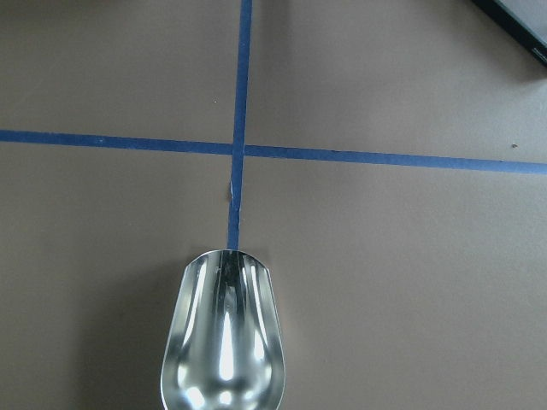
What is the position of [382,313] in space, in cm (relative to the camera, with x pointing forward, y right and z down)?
(35.7, 9.7, 9.9)

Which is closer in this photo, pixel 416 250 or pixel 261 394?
pixel 261 394

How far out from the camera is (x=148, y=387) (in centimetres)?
34.1

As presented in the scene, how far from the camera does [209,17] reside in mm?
350

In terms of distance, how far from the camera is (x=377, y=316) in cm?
35.6

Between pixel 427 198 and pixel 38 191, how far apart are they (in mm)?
342

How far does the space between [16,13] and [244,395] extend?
0.376 m

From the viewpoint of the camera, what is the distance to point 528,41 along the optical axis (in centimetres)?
36.5

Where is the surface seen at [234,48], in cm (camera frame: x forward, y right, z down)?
(35.1, -3.5, -13.8)

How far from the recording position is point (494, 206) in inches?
14.40

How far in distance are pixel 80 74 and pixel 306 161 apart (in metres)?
0.210

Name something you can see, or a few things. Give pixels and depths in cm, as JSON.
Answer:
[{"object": "scoop", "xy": [225, 342], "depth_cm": 32.2}]

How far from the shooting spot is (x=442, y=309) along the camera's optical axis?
0.361 m

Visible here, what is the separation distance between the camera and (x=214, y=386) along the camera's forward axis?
0.319 metres

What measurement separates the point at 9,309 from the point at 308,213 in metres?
0.268

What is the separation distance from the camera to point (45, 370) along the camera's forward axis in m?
0.335

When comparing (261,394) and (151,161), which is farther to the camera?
(151,161)
